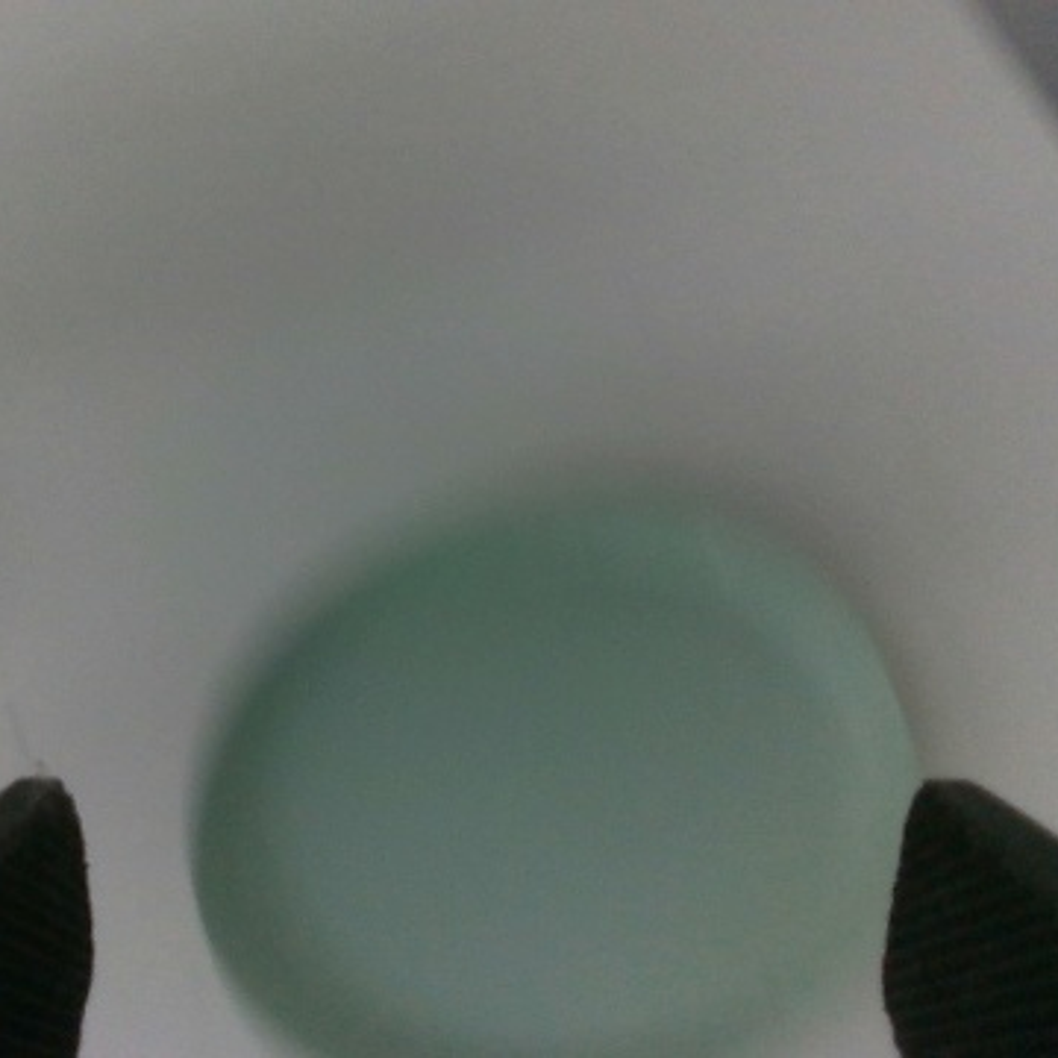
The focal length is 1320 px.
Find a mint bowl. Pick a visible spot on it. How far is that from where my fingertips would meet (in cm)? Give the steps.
Where the fingertips would meet: pixel (476, 894), depth ≈ 11.9 cm
Mint bowl: pixel (559, 771), depth ≈ 36.0 cm
Forward = object depth − fingertip depth = 36.0 − 11.9 = 24.1 cm
Right of the fingertips ≈ 3.7 cm
Down from the fingertips ≈ 3.2 cm
Total distance = √(forward² + right² + down²) = √(24.1² + 3.7² + 3.2²) = 24.6 cm
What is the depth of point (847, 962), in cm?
31.3
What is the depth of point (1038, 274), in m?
0.42
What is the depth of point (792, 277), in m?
0.45
